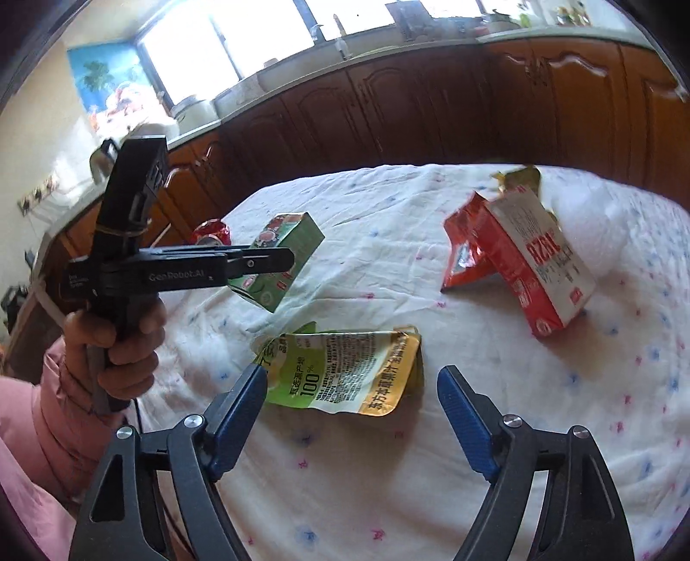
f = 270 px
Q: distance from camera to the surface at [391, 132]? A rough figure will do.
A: 1162 mm.
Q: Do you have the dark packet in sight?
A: Nope.
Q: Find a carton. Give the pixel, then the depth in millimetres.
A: [296, 243], 216 mm
